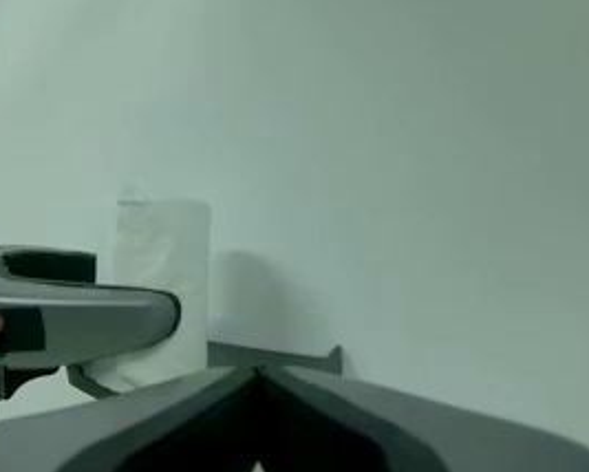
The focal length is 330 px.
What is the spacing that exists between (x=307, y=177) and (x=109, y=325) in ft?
0.464

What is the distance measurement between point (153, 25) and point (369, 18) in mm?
214

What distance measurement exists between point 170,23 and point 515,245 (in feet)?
1.049

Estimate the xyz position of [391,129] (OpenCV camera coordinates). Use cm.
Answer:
(5.7, -6.1, 18.6)

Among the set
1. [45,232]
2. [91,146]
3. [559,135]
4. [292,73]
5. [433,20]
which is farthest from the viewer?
[45,232]

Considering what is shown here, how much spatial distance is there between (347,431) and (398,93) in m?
0.176

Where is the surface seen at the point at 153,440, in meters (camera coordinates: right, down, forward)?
(-0.028, 0.042, 0.060)

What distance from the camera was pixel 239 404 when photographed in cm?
9.2

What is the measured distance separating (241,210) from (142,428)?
179 millimetres

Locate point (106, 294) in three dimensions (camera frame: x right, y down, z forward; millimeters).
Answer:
(-79, 26, 129)

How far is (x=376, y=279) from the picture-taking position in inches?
7.67

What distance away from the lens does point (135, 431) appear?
0.203 feet

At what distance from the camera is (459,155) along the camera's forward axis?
0.171 meters

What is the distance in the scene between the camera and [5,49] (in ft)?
1.506

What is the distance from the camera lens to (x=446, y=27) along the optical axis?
6.57 inches

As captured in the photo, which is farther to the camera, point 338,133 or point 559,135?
point 338,133

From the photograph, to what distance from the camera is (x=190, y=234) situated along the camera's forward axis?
0.522 ft

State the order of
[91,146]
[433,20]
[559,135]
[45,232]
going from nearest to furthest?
1. [559,135]
2. [433,20]
3. [91,146]
4. [45,232]

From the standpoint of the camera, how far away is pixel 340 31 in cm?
19.4

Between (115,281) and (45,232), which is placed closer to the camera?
(115,281)

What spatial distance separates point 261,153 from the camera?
8.79 inches

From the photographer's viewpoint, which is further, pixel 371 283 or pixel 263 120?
pixel 263 120

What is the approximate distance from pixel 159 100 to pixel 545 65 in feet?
0.935
